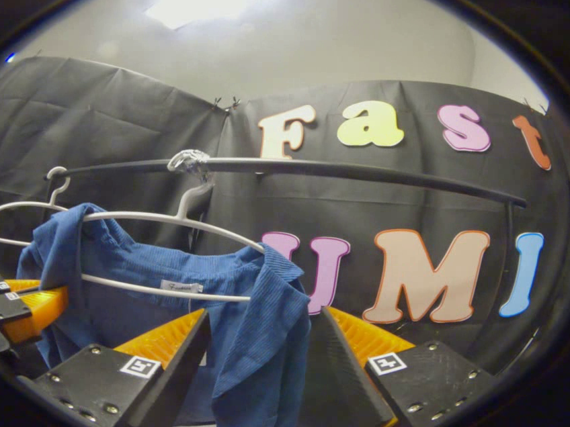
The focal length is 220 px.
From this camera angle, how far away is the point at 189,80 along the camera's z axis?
1.088m

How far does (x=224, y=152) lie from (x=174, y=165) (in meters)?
0.889

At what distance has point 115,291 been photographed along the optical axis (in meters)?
0.177

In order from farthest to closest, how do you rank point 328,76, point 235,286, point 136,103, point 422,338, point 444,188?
1. point 328,76
2. point 136,103
3. point 422,338
4. point 235,286
5. point 444,188

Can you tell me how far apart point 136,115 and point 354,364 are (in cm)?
106.9

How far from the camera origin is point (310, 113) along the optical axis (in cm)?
84.1

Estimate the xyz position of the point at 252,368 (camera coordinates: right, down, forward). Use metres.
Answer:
(-0.036, 0.229, 0.207)

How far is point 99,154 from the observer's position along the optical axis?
541mm

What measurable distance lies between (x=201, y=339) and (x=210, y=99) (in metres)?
1.495

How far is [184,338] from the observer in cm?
9.1

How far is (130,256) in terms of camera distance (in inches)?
8.13

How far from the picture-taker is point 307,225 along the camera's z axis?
69.1cm

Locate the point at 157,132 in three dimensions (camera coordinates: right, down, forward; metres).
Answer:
(-0.554, -0.422, 0.770)

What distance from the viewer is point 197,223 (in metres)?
0.231

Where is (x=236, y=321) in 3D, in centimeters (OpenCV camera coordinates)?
(-5.9, 15.9, 23.9)

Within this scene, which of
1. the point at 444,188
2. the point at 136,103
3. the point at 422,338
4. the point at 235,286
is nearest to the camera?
the point at 444,188

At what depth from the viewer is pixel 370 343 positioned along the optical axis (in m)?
0.086

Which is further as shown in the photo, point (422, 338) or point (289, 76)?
point (289, 76)

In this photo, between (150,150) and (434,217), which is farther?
(150,150)

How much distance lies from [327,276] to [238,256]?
40.1 centimetres

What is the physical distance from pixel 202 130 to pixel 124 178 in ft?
1.746

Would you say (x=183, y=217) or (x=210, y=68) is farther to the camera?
(x=210, y=68)

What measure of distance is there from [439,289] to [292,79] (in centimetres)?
128.3
